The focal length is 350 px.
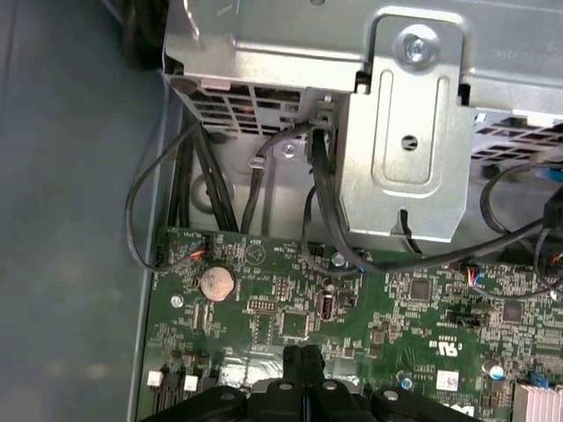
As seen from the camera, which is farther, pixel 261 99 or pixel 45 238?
pixel 261 99

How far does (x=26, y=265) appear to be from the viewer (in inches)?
4.02

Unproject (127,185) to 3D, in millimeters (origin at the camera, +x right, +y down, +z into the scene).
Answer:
(-74, -14, 169)

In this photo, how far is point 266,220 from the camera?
22.5cm

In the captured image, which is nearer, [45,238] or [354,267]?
[45,238]

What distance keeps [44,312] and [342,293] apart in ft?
0.50

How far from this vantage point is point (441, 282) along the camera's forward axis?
0.21 m

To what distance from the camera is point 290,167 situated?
0.23m

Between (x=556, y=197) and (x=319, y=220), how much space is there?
4.83 inches

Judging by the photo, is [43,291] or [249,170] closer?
[43,291]

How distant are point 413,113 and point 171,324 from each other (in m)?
0.17

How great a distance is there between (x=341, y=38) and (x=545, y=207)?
13.0cm

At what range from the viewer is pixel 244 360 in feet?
0.69

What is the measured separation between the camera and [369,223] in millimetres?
131

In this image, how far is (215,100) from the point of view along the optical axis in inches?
6.40

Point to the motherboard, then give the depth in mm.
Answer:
(422, 308), 211 mm

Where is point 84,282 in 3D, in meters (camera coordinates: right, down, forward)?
(-0.078, 0.027, 0.139)

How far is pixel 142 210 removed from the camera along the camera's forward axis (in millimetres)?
189
